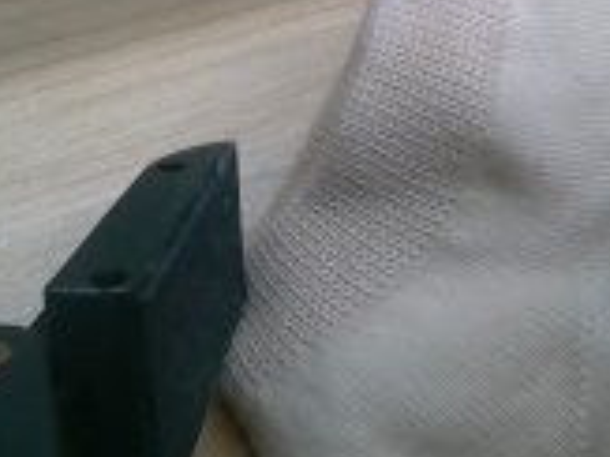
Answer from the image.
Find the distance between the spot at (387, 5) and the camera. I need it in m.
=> 0.094 m.
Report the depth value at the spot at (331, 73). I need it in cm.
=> 13.2 cm.
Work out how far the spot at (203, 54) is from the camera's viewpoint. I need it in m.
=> 0.133 m.
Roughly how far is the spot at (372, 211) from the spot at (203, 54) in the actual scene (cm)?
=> 5.2 cm.
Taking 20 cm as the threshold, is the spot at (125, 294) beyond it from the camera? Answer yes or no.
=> No.
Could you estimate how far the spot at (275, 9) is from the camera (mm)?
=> 137 mm.
